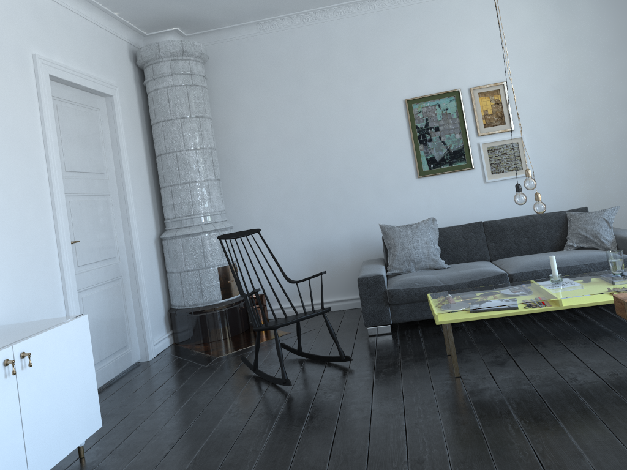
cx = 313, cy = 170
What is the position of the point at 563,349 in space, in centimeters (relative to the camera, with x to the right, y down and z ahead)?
(155, 111, 335)

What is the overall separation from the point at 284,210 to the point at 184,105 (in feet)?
4.84

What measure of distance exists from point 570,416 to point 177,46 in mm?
4365

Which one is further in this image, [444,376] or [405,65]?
[405,65]

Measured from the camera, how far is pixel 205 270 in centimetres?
507

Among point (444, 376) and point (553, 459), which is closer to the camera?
point (553, 459)

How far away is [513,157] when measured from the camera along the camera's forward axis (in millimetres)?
5350

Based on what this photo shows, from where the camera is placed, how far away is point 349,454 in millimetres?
2433

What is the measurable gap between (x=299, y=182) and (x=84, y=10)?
2.55 meters

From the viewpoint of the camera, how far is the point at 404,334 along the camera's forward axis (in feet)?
14.0

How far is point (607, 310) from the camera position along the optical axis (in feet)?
13.3

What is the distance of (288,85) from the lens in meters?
5.69

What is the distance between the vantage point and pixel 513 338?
3727mm

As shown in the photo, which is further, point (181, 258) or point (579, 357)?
point (181, 258)

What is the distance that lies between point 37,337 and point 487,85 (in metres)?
4.47

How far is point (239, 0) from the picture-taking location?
5019 millimetres

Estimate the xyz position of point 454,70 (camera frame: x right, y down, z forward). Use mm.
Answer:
(1428, -1019, 5455)

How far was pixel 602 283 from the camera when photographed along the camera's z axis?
999cm

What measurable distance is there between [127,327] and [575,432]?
3526 mm

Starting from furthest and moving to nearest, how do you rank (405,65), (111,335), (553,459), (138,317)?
(405,65)
(138,317)
(111,335)
(553,459)

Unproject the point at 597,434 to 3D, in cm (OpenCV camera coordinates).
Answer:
(120, 111, 227)

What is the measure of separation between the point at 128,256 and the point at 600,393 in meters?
3.70

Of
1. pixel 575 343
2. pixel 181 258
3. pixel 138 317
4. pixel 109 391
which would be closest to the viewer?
pixel 575 343
